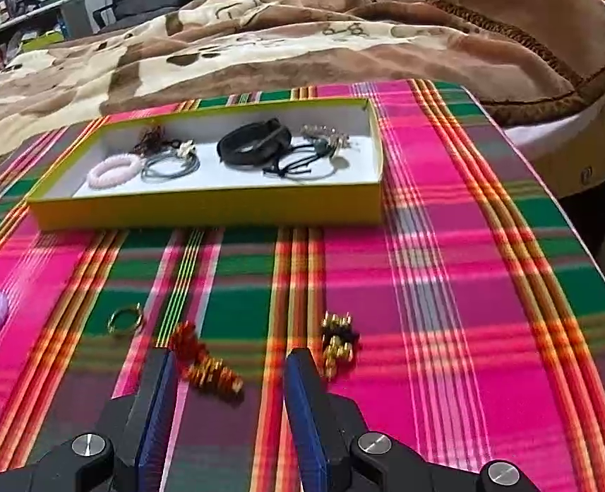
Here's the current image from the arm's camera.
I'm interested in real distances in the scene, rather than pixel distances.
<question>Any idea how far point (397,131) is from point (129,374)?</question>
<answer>12.4 in</answer>
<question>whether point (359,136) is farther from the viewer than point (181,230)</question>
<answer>Yep</answer>
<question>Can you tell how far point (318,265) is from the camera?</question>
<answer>10.4 in</answer>
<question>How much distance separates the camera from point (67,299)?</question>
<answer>10.1 in</answer>
